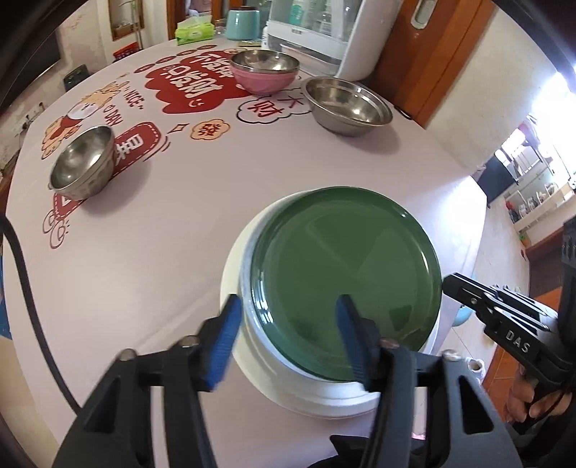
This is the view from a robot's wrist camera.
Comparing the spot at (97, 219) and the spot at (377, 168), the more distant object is the spot at (377, 168).
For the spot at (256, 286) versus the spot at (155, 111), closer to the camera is the spot at (256, 286).
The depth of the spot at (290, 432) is 147 millimetres.
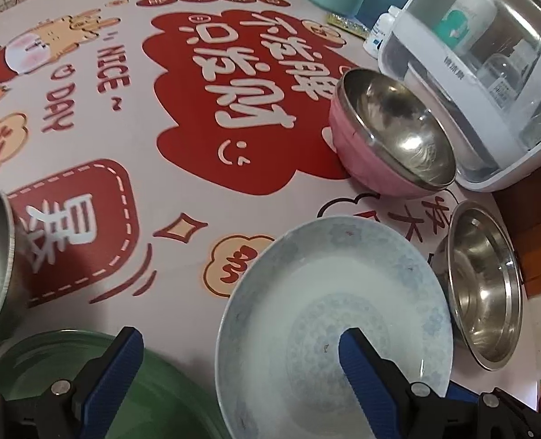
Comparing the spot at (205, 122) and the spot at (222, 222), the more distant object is the spot at (205, 122).
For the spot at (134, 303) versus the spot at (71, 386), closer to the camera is the spot at (71, 386).
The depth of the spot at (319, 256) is 180 millimetres.
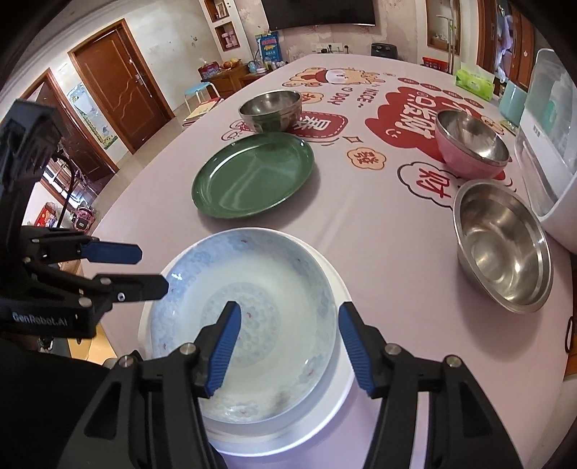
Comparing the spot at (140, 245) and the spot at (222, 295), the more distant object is the spot at (140, 245).
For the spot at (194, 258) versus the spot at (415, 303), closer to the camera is the spot at (415, 303).
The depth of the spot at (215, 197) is 288 millimetres.
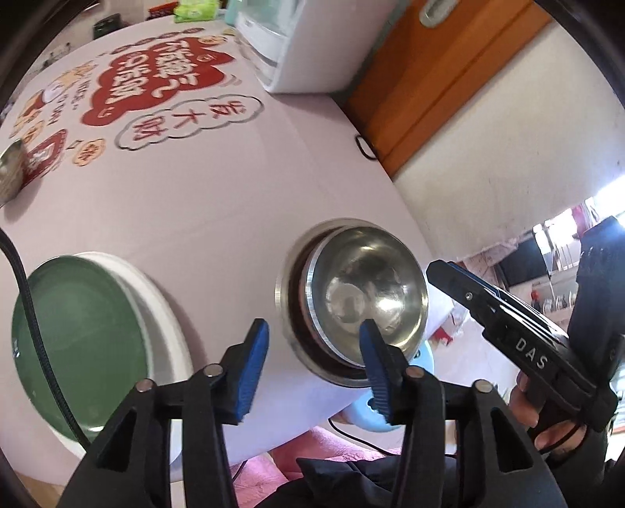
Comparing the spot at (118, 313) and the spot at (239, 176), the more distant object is the spot at (239, 176).
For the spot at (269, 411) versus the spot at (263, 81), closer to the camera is the spot at (269, 411).
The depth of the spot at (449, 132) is 230 millimetres.
